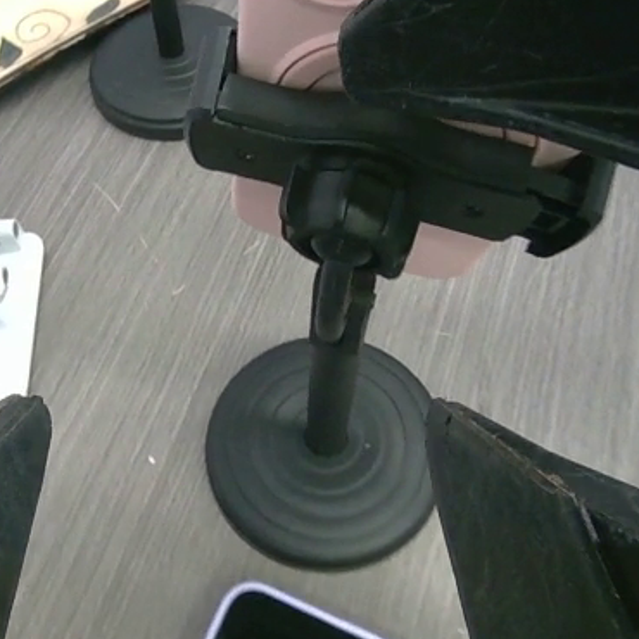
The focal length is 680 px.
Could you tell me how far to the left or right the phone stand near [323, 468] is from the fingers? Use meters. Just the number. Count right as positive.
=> 0.036
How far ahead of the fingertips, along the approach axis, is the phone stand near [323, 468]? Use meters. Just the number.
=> 0.064
